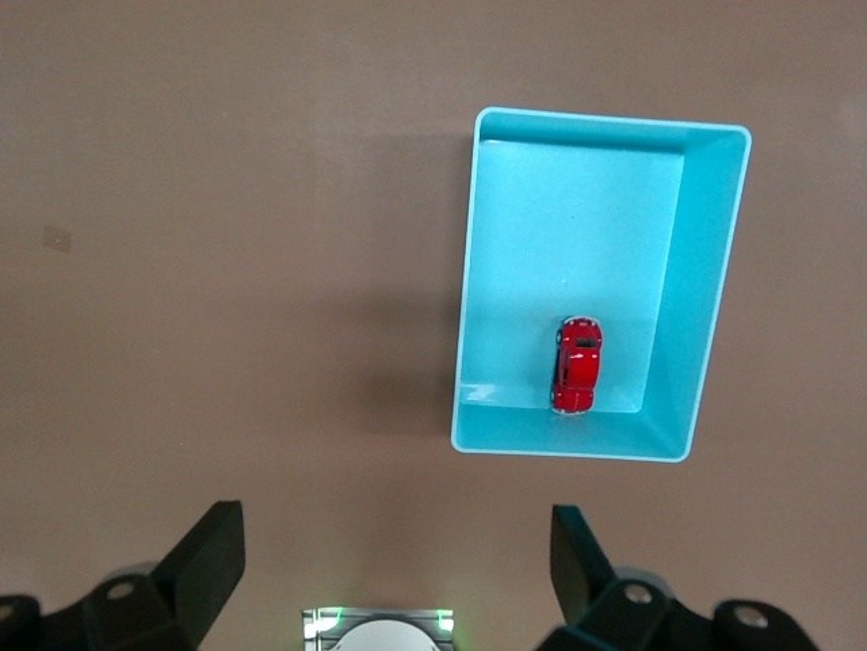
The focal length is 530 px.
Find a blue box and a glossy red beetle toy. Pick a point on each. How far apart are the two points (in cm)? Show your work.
Blue box: pixel (603, 217), depth: about 56.6 cm
Glossy red beetle toy: pixel (579, 335), depth: about 56.2 cm
Offset in the image plane: about 13.0 cm
Depth offset = 56.6 - 56.2 = 0.4 cm
Straight-line distance = sqrt(offset in the image plane^2 + depth offset^2) = sqrt(13.0^2 + 0.4^2) = 13.0 cm
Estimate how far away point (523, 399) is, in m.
0.613
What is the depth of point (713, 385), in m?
0.614
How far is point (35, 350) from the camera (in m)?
0.594
